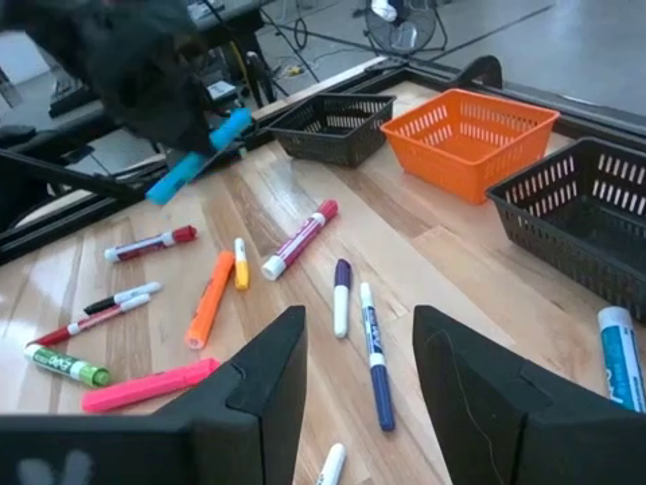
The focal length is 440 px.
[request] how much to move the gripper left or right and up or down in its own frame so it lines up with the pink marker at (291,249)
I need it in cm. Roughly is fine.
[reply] 4 centimeters left and 10 centimeters down.
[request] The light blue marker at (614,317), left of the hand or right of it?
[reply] Right.
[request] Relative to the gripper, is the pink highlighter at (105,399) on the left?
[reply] Yes.
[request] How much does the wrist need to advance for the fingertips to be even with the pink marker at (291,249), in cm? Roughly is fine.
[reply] Around 32 centimeters.
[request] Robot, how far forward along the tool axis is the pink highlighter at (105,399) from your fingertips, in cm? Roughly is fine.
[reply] Around 19 centimeters.
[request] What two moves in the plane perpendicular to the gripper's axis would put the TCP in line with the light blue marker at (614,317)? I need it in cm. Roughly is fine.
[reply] 18 centimeters right and 8 centimeters down.
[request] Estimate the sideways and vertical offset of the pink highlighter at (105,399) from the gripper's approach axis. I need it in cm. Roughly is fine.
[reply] 18 centimeters left and 19 centimeters down.
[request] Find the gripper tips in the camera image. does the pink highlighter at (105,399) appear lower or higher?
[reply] Lower.
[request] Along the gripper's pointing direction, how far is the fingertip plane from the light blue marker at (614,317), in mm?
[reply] Around 148 millimeters.
